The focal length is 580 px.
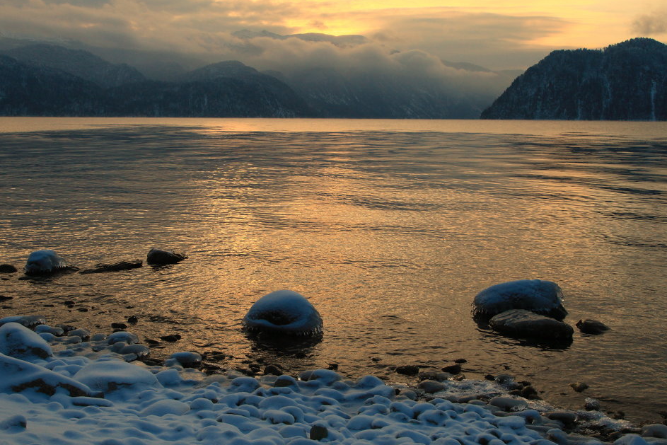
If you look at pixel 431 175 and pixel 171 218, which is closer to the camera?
pixel 171 218

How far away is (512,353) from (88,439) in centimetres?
926

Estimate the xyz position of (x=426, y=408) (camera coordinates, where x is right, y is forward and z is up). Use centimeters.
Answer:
(162, 1031, -324)

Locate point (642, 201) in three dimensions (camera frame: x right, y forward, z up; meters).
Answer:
(17.57, 34.04, 1.23)

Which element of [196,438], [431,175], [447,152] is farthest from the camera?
[447,152]

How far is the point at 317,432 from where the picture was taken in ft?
29.1

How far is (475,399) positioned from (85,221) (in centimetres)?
2047

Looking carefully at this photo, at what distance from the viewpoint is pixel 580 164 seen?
60.0m

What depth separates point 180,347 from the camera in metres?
12.8

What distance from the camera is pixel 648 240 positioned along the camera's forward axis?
78.2 ft

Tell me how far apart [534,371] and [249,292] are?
26.1 ft

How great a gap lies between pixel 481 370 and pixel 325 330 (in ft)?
12.6

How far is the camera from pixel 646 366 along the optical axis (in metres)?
12.7

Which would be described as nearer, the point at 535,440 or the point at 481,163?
the point at 535,440

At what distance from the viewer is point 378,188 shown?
1499 inches

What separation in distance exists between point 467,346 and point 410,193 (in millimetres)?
22833

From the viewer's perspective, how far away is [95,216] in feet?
87.3

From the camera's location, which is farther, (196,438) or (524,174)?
(524,174)

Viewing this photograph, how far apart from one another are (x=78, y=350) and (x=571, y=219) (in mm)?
23407

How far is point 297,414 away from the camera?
9533 millimetres

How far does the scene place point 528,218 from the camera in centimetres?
2833

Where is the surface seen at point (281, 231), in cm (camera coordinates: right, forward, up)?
(-224, 2457, -39)

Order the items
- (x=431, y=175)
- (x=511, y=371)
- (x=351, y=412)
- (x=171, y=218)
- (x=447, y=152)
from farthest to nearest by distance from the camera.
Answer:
(x=447, y=152) → (x=431, y=175) → (x=171, y=218) → (x=511, y=371) → (x=351, y=412)
